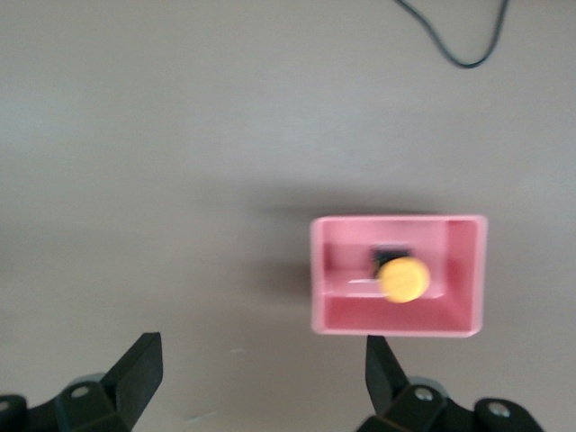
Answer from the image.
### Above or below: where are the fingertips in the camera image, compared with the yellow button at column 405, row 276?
below

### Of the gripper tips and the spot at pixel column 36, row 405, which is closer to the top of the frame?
the gripper tips

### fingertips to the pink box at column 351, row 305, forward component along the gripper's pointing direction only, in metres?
about 0.200 m

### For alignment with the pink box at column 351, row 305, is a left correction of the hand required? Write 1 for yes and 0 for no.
0

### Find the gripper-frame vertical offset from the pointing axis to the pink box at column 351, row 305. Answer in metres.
0.057 m down

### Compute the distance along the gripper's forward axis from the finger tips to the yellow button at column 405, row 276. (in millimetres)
about 138 mm

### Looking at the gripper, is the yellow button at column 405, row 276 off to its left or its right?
right

